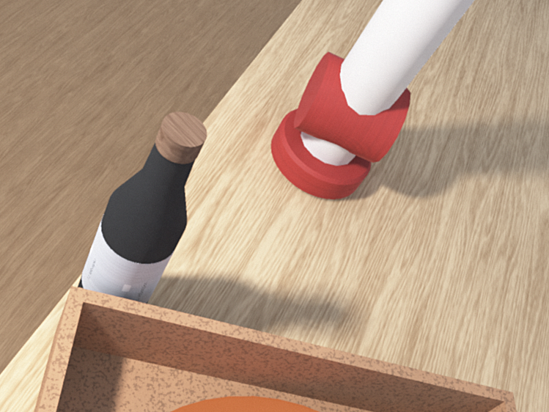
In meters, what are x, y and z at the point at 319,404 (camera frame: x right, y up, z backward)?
(0.040, -0.179, -0.639)

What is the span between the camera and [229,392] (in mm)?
611

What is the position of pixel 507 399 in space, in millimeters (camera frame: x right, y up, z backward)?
(209, -174, -633)

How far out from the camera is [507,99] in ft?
3.616

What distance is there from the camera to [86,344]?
57.8cm

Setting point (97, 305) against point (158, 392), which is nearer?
point (97, 305)

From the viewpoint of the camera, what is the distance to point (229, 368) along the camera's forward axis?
601mm

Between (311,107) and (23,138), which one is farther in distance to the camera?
(23,138)

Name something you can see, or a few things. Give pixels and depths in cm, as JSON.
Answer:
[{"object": "bottle", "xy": [146, 215], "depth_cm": 49.0}]

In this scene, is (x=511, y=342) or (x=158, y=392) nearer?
(x=158, y=392)

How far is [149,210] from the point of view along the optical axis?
488 mm

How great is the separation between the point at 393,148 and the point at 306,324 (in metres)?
0.318

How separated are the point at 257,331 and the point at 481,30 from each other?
0.836 meters

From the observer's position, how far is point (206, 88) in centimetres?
207.6

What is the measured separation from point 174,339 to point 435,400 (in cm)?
24.4

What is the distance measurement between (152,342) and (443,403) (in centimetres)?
26.8

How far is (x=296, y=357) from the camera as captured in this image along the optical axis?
0.582 meters

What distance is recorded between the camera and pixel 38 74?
6.072 ft
